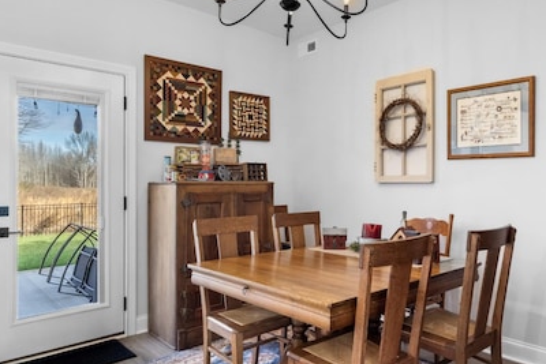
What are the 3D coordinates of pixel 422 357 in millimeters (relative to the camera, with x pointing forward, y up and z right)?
(2964, -1280, 1091)

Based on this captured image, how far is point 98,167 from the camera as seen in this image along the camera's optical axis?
11.8 feet

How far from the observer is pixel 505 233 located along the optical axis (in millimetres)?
1978

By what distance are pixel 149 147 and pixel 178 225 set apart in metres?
0.82

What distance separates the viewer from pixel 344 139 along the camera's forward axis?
4123mm

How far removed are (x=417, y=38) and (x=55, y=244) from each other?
3.31m

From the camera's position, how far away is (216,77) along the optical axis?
4168mm

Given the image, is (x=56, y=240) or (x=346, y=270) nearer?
(x=346, y=270)

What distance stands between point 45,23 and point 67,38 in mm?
159

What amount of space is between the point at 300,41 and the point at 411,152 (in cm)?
189

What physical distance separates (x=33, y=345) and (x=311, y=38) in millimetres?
3611

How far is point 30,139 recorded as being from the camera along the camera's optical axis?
3.35 meters

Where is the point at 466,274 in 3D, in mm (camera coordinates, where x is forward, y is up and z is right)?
(1898, -440, 916)

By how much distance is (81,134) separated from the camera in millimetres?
3541

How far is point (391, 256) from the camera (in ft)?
5.39

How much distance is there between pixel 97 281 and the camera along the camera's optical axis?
3.62m

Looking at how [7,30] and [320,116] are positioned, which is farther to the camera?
[320,116]

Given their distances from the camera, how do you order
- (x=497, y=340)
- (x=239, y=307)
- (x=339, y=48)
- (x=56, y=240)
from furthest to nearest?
(x=339, y=48)
(x=56, y=240)
(x=239, y=307)
(x=497, y=340)

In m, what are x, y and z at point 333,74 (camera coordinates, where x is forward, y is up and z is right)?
(4.23, 1.09, 0.63)

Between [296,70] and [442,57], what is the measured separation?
1.82 metres

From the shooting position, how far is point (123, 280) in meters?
3.70

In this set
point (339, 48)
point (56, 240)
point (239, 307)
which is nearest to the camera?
point (239, 307)

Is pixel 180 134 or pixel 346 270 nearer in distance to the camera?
pixel 346 270
